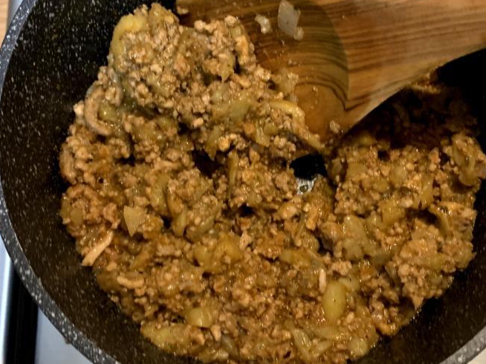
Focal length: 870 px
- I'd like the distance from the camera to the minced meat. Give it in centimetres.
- 40.2 cm.
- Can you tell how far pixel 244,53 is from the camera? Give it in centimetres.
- 39.9 cm.
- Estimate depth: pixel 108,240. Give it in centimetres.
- 37.8 cm.
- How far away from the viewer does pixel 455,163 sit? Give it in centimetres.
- 39.2 cm.
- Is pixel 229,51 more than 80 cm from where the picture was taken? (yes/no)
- No.
